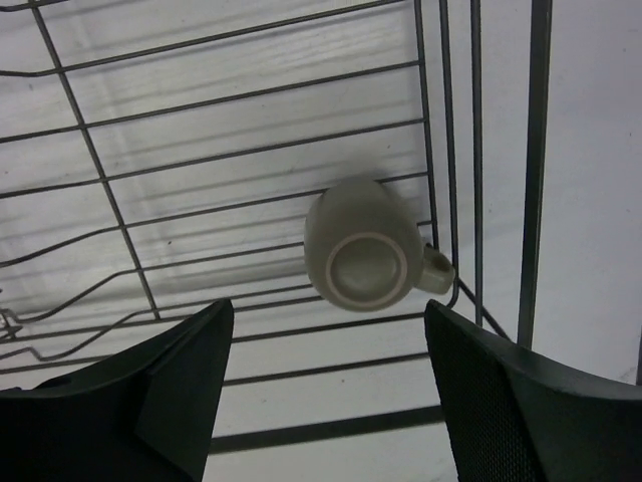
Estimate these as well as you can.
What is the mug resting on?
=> A dark wire rack
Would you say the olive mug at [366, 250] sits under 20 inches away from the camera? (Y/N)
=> Y
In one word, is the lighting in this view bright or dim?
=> Dim
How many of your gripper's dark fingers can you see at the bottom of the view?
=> Two fingers
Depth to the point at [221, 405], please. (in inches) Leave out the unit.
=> 13.1
